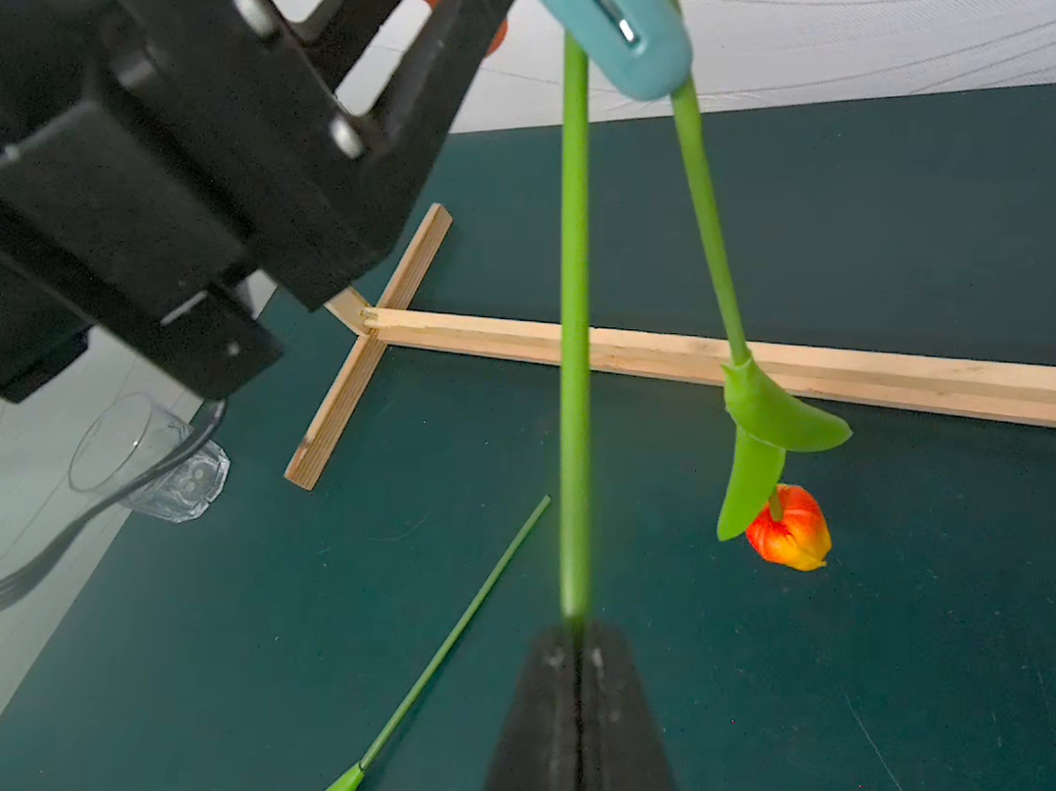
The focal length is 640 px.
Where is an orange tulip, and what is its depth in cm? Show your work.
Pixel: (787, 533)
Edge pixels: (774, 562), (816, 502)
Apparent size = √((816 - 774)² + (562 - 502)²) = 73 px
Real size ≈ 3.6 cm
Depth = focal length × real size / apparent size = 640 × 3.6 / 73 = 31.6 cm
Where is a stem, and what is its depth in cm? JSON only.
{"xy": [496, 573], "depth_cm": 41.3}
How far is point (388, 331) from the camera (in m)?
0.562
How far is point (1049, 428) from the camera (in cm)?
33.4
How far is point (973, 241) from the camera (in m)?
0.413
